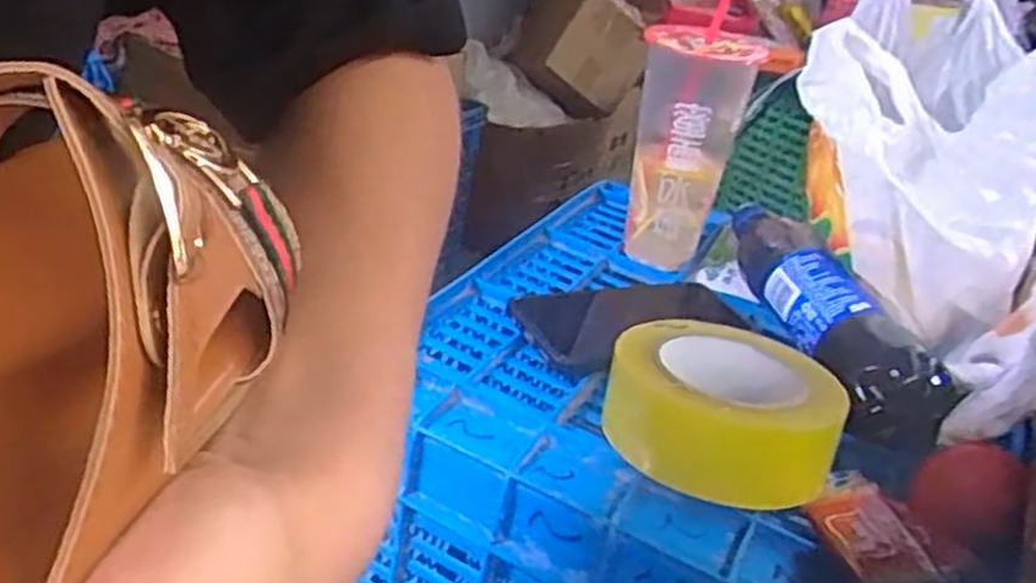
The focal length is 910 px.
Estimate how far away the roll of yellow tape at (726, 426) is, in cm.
50.5
